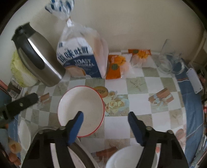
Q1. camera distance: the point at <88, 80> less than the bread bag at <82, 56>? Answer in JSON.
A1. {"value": false}

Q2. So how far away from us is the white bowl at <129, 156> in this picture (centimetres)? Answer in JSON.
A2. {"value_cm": 13.2}

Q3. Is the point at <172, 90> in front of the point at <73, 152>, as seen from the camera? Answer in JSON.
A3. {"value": false}

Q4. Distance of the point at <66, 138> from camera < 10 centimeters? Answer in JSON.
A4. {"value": true}

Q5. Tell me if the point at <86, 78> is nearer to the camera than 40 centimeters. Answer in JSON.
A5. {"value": true}

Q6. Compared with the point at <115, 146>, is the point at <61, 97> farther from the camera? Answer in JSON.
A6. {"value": true}

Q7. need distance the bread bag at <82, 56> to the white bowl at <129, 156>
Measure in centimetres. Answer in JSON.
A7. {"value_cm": 26.0}

